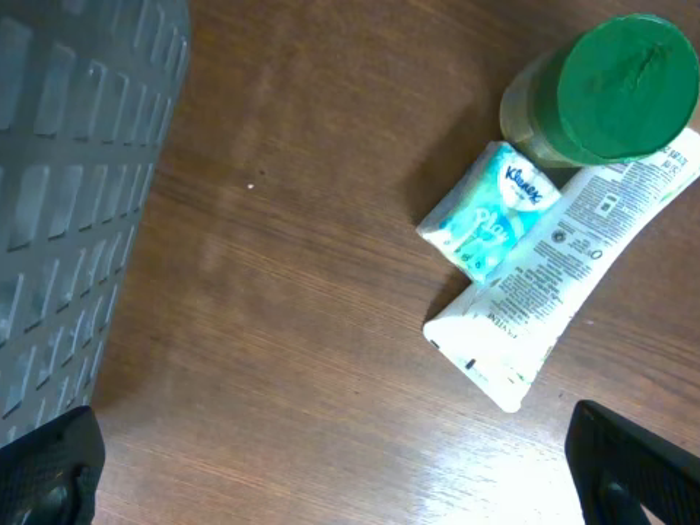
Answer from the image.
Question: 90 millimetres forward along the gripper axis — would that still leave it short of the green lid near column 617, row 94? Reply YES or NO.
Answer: YES

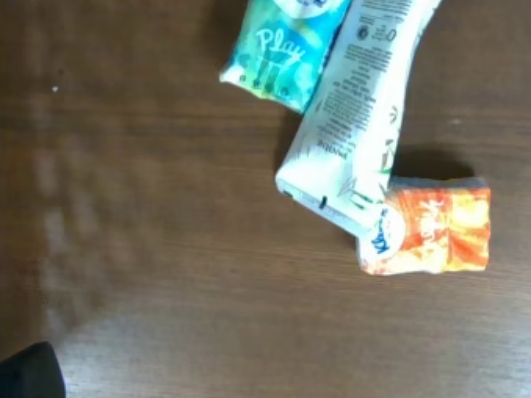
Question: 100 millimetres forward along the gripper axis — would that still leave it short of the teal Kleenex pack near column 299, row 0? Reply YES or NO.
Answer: YES

